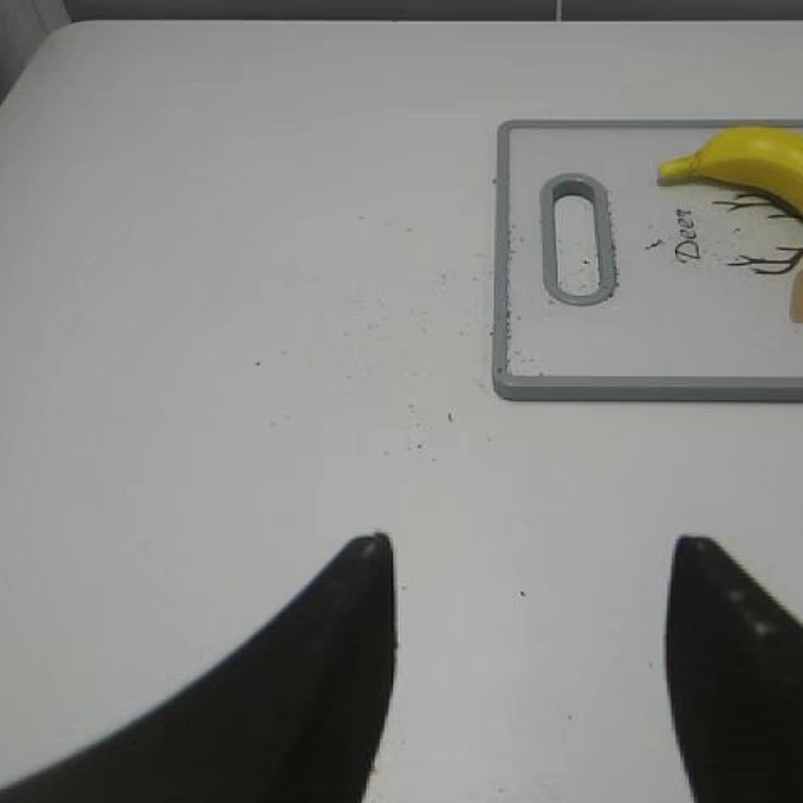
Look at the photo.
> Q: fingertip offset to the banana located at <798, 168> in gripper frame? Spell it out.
Sixteen centimetres right, then two centimetres up, then thirty-nine centimetres forward.
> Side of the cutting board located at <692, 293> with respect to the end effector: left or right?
Right.
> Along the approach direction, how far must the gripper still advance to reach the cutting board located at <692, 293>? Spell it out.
Thirty-four centimetres.
